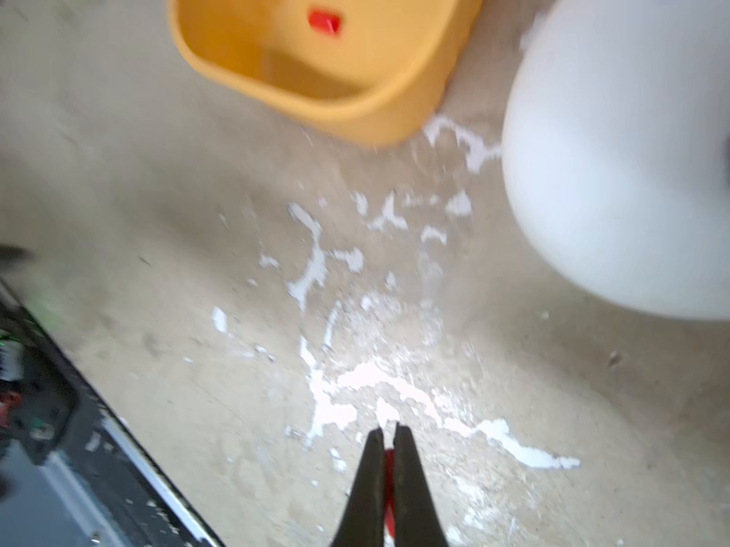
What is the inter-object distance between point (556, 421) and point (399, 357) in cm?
9.0

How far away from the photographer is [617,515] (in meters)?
0.15

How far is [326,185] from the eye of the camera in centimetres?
21.3

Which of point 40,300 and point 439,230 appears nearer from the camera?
point 439,230

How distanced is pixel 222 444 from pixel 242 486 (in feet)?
0.10

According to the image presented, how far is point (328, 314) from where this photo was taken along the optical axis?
0.21 m

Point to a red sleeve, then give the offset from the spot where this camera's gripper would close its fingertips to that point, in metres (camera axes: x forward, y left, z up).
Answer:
(389, 473), offset (-0.018, 0.000, 0.003)

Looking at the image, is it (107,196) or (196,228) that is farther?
(107,196)

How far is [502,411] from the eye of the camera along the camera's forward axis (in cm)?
16.8

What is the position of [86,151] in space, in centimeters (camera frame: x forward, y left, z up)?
(30.8, 26.3, 10.8)

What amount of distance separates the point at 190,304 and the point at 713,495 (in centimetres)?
33.2

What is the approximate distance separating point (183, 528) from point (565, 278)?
31.9 centimetres

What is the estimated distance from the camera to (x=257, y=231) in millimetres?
233

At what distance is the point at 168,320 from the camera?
0.859ft

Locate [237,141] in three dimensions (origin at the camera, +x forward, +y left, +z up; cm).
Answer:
(24.3, 9.7, 9.5)

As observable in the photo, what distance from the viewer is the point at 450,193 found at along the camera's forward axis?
0.18 m

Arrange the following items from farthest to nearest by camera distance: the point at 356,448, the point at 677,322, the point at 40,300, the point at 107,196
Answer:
the point at 40,300, the point at 107,196, the point at 356,448, the point at 677,322

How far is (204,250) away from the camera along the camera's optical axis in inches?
9.87
